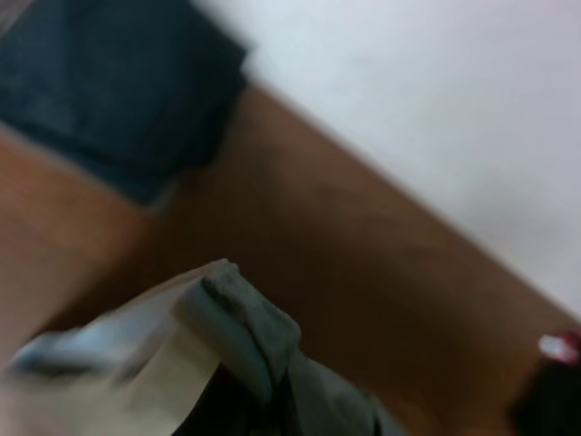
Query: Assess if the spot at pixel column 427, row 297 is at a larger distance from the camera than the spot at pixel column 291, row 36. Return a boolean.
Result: true
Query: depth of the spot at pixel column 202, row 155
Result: 50.1 cm
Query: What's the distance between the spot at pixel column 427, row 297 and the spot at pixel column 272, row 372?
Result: 67.5 cm
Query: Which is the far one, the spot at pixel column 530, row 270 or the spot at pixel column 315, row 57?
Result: the spot at pixel column 530, row 270
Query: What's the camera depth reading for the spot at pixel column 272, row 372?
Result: 7.8 cm
